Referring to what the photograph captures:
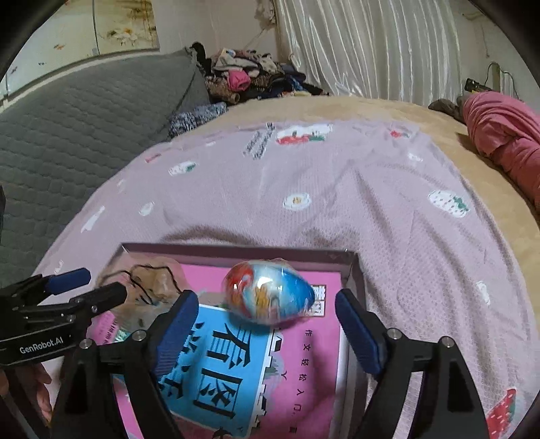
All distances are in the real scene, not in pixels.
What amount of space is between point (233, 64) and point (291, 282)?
70.41 inches

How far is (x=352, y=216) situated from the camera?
23.3 centimetres

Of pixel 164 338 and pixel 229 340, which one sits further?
pixel 229 340

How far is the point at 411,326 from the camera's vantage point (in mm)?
135

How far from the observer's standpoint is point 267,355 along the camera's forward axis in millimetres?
152

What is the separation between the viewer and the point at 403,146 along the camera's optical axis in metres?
0.363

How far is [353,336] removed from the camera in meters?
0.085

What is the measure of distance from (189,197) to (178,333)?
0.291 m

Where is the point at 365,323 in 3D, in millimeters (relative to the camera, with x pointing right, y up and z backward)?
(43, -39, -79)

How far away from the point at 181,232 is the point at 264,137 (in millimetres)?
354

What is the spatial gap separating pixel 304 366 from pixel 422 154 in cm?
45.0

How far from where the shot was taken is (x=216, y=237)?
250 mm

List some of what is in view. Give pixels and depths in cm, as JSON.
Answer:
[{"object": "shallow purple box", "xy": [354, 270], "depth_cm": 17.2}, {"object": "beige drawstring pouch", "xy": [155, 283], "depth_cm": 18.2}, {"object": "lilac strawberry-print blanket", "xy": [337, 188], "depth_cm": 27.4}]

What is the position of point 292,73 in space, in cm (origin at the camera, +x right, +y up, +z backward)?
(21.9, 148.3, -145.0)

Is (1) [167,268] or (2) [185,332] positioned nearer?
(2) [185,332]

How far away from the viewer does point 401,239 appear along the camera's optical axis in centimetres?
19.8

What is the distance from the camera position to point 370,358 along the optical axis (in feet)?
0.218
